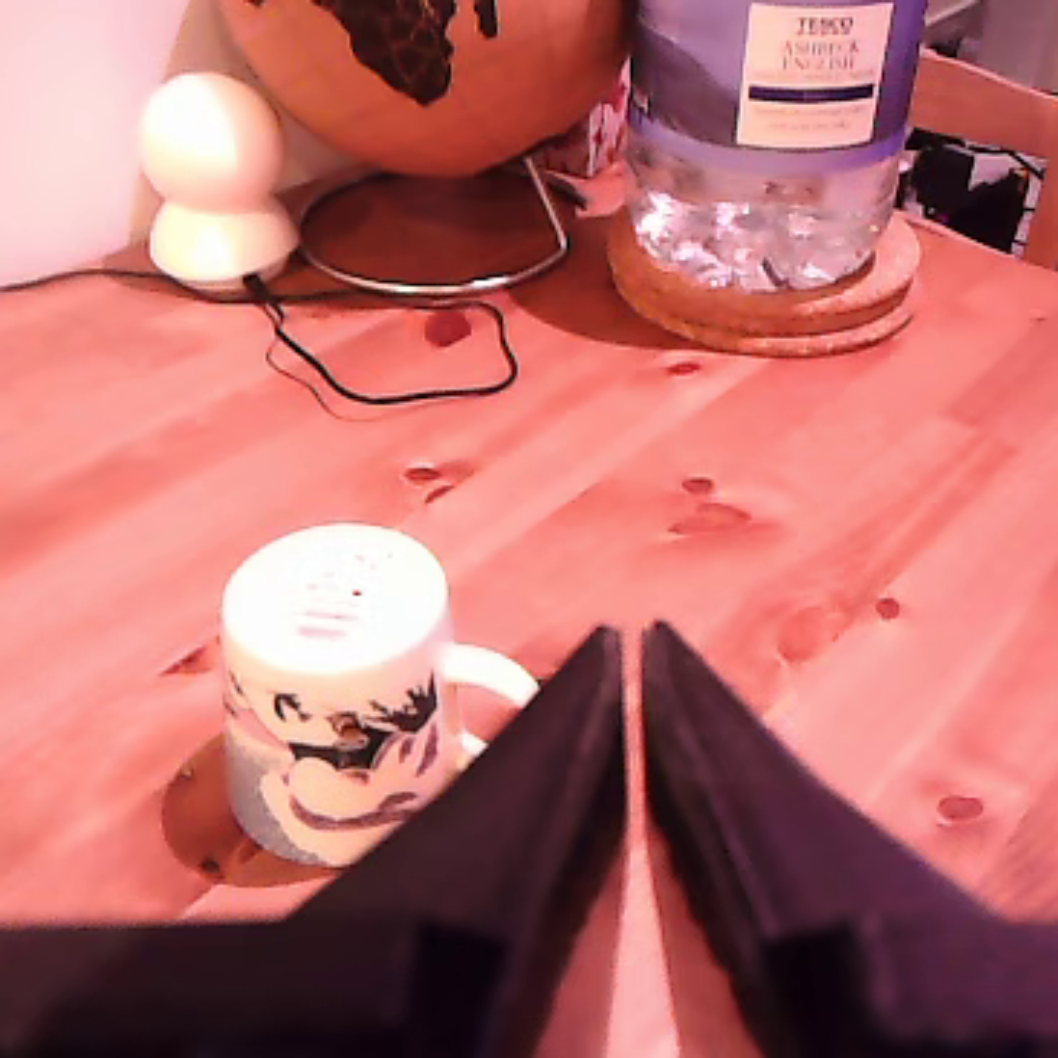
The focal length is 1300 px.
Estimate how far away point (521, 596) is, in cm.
54.3
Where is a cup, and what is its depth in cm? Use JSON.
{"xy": [345, 666], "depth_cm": 39.3}
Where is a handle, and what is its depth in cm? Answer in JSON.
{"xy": [466, 666], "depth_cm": 41.4}
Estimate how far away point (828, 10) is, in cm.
62.3
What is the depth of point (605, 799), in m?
0.107
